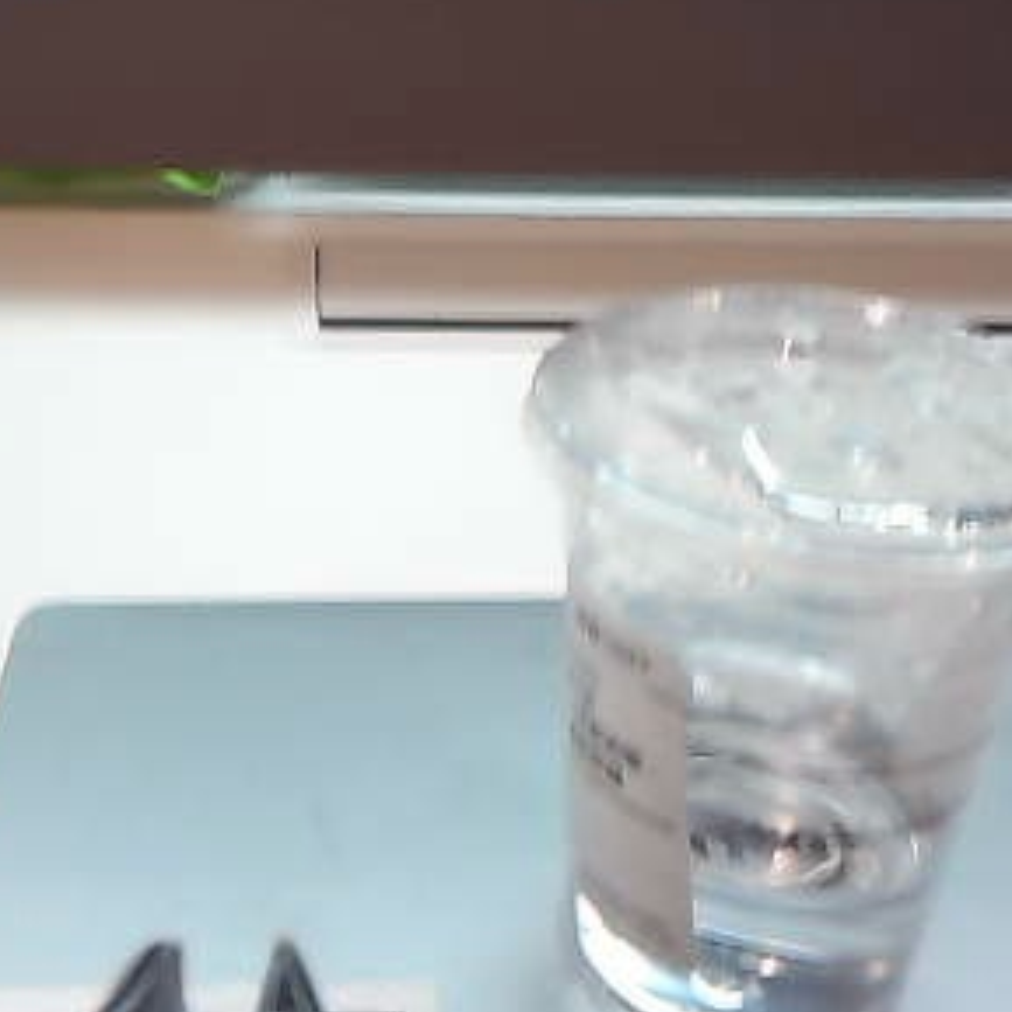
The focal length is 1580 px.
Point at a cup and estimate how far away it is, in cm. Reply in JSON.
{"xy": [835, 498], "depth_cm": 24.1}
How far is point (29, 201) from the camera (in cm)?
74.2
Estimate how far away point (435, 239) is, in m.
0.72
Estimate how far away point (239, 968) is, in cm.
29.9
